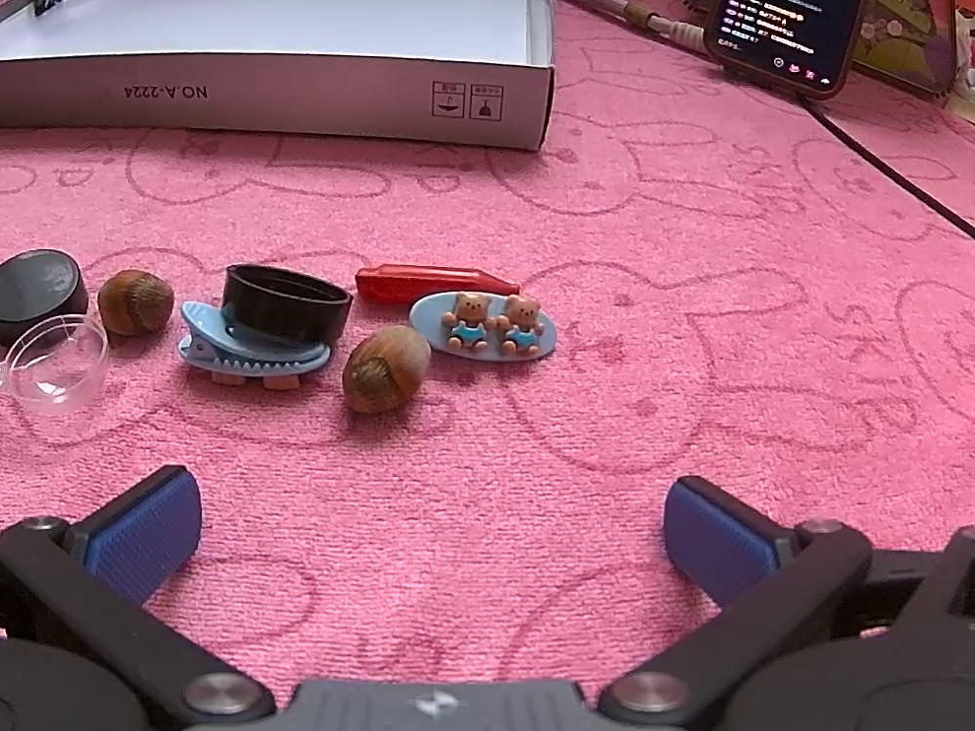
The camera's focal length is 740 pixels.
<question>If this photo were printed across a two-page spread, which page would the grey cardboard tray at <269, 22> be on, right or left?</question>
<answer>left</answer>
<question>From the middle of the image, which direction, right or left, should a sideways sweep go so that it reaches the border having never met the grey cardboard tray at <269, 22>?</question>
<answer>right</answer>
